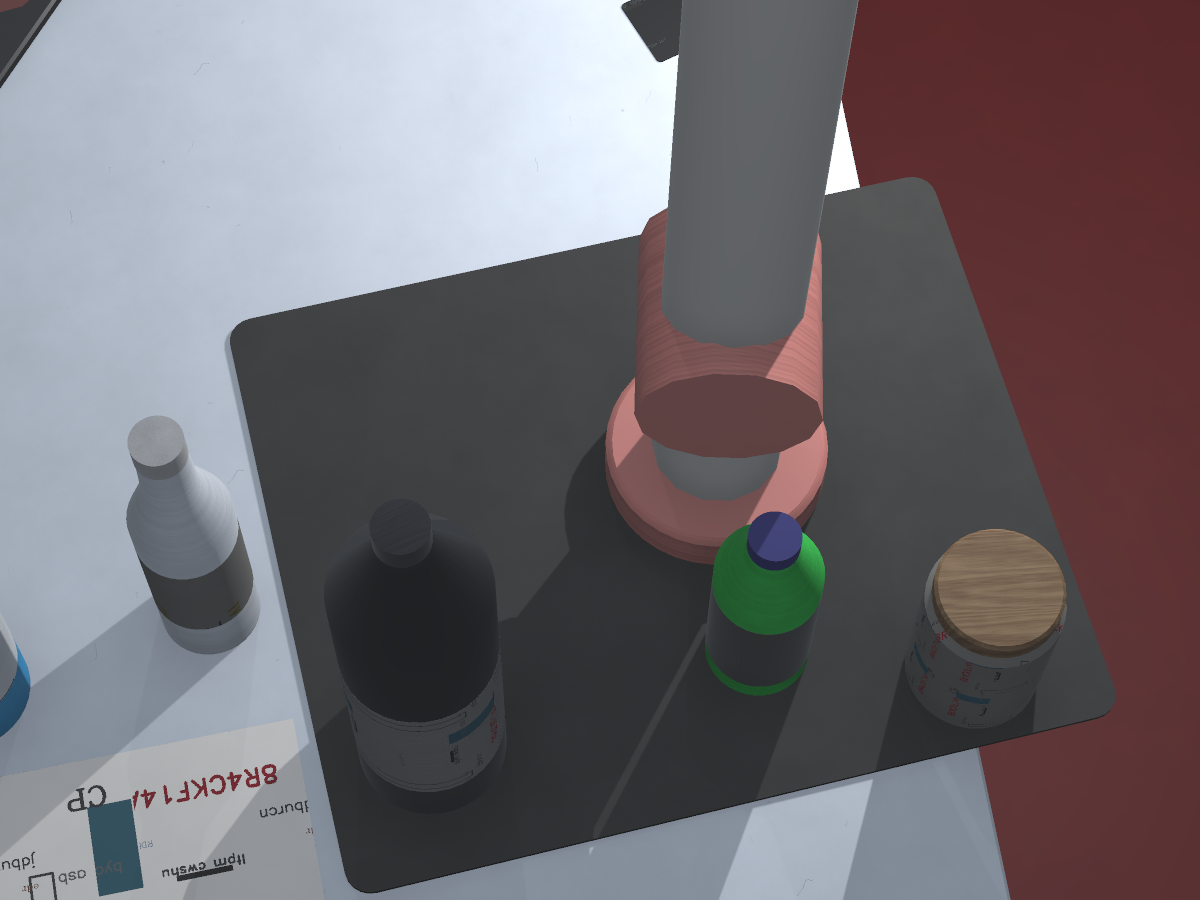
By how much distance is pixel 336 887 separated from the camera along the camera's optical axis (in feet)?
4.952

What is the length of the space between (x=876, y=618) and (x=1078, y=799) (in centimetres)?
72.3

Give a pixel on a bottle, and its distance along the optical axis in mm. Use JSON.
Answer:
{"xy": [189, 543], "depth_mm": 1439}

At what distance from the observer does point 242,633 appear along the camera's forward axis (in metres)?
1.566

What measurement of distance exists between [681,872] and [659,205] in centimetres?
45.1

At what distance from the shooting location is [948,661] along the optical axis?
4.839ft

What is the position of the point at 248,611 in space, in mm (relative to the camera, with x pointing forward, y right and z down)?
(1554, -209, 96)

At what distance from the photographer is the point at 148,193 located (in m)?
1.714

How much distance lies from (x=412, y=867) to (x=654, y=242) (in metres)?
0.388

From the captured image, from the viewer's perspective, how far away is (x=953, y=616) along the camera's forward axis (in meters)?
1.449

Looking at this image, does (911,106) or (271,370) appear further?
(911,106)

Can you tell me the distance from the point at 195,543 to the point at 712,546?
318 mm

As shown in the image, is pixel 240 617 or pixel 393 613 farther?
pixel 240 617

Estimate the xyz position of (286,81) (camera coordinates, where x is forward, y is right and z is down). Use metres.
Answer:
(1.753, -0.211, -0.248)

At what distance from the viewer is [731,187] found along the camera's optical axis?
1.259 meters

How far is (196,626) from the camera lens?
5.025ft

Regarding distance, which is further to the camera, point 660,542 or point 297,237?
point 297,237

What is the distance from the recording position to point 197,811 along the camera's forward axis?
1.529 metres
